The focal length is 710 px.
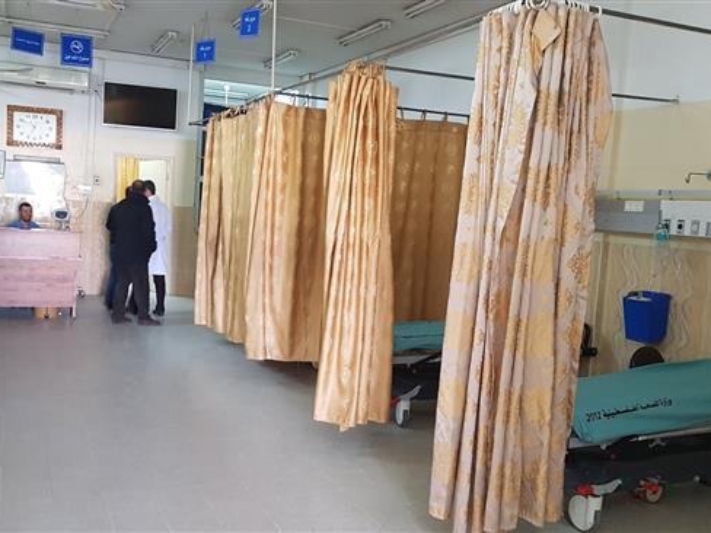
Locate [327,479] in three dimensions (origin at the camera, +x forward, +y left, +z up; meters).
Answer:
(3.98, 0.16, -1.19)

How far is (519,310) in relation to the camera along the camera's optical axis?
3.01 metres

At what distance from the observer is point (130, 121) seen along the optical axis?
32.9 feet

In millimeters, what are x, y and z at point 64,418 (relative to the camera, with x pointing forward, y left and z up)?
(4631, 1925, -1009)

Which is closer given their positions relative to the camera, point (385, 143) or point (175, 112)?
point (385, 143)

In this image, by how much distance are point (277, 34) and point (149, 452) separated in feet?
19.0

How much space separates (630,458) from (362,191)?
2079 millimetres

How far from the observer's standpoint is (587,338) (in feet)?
18.9

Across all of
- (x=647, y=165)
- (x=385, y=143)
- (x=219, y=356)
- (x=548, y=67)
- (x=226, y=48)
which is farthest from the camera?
(x=226, y=48)

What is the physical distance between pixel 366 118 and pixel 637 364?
2.52m

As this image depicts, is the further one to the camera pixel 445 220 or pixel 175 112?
pixel 175 112

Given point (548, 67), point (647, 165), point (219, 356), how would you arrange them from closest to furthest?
point (548, 67) → point (647, 165) → point (219, 356)

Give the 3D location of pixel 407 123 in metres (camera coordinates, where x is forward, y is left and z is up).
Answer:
(6.17, -0.44, 1.23)

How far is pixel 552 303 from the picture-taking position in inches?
119

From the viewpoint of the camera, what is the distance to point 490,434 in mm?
3048

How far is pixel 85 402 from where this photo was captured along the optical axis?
16.4 feet

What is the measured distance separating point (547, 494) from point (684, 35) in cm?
363

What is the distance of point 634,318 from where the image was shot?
5.18 m

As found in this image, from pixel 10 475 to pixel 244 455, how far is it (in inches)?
50.5

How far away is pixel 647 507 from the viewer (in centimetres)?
401

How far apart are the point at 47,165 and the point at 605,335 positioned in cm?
756

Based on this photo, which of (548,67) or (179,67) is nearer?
(548,67)

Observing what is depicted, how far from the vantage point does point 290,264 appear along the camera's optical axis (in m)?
5.63
